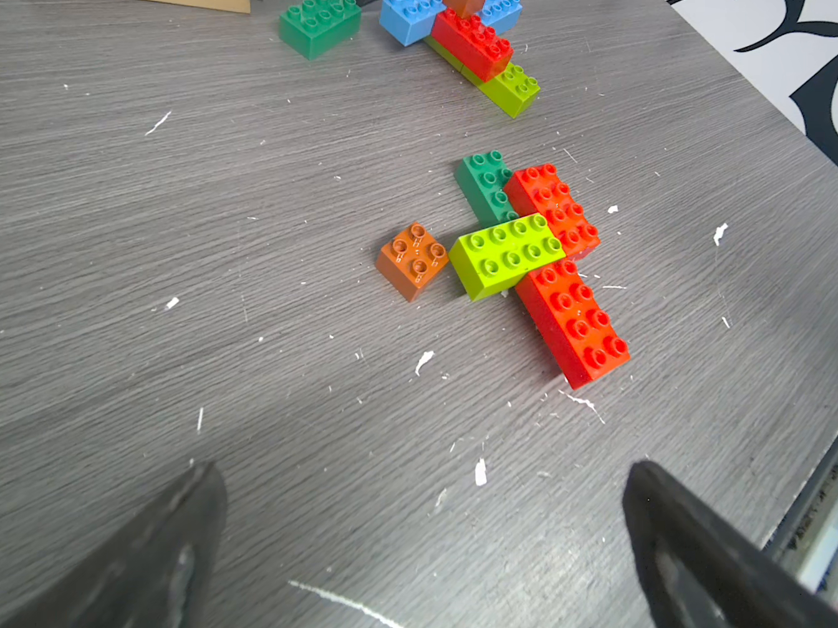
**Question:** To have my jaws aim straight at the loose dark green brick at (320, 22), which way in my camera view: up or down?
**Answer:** up

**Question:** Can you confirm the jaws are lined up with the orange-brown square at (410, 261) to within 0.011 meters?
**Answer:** no

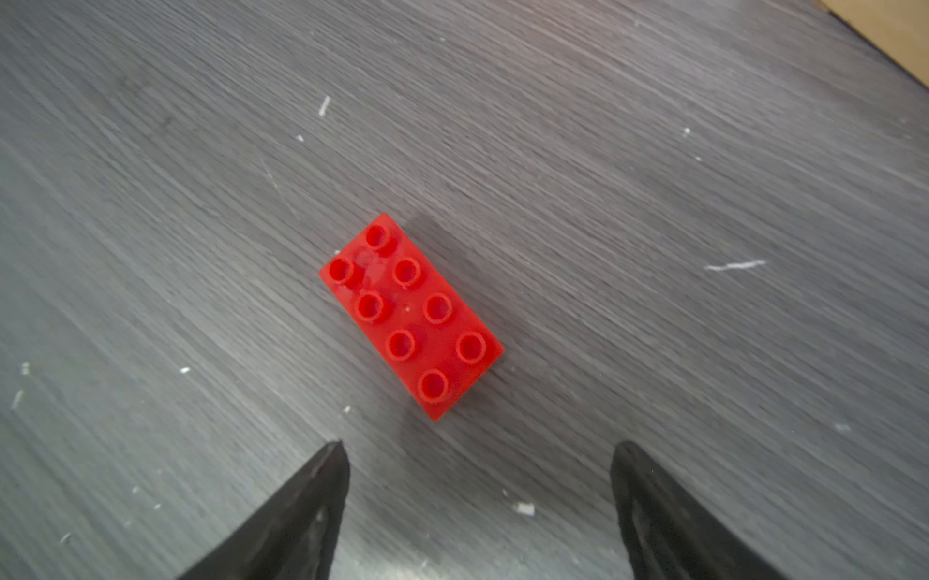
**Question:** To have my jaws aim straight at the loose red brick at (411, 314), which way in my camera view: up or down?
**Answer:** up

